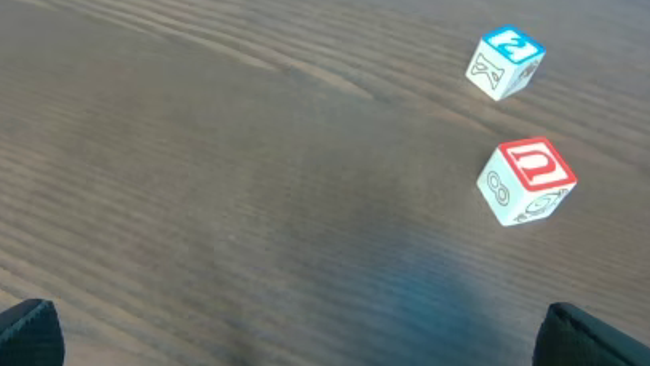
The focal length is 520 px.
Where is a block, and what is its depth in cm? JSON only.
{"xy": [508, 51], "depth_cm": 30.9}
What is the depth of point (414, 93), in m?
0.322
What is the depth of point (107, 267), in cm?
22.9
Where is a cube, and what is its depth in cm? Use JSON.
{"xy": [526, 178], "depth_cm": 24.5}
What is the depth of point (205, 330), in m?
0.215
